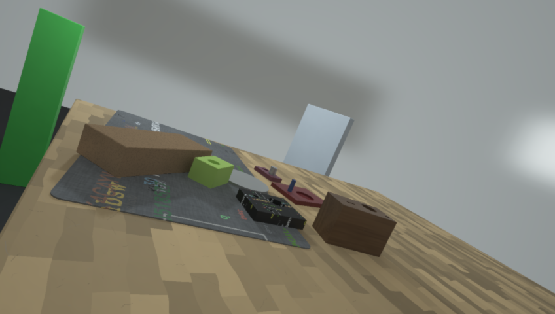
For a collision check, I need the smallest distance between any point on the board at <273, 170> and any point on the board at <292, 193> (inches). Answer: 1.1
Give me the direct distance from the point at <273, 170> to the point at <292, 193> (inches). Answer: 3.7
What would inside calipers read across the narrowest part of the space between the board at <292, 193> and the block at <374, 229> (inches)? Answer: 3.2
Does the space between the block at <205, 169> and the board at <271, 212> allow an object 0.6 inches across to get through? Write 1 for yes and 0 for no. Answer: 1
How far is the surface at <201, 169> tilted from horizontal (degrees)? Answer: 90
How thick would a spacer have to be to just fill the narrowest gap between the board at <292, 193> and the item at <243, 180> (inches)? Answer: 1.0
